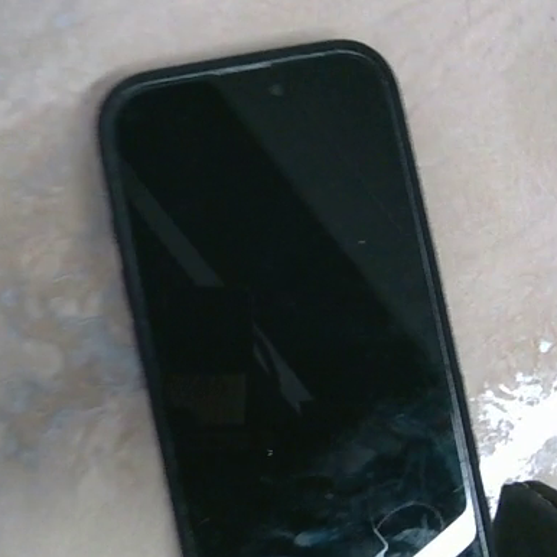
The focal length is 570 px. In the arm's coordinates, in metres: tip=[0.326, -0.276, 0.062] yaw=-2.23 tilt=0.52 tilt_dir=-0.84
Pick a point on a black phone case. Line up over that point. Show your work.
Black phone case: pixel (145, 80)
Where the gripper would land: (219, 467)
Error right in the image: about -0.017 m
Error up in the image: about 0.094 m
Image right, in the arm's axes = (cos(yaw), sin(yaw)) = (cos(-2.23), sin(-2.23)) = (-0.612, -0.790)
Image up, in the arm's axes = (-sin(yaw), cos(yaw)) = (0.790, -0.612)
Move = error right * image right + error up * image up = -0.017 * (-0.612, -0.790) + 0.094 * (0.790, -0.612) = (0.085, -0.044) m
Goal = tip + move = (0.326, -0.276) + (0.085, -0.044) = (0.411, -0.320) m
Distance to move = sqrt(0.085^2 + (-0.044)^2) = 0.096 m
Lined up before moving (within 0.02 m)? 0.096 >= 0.02, so no
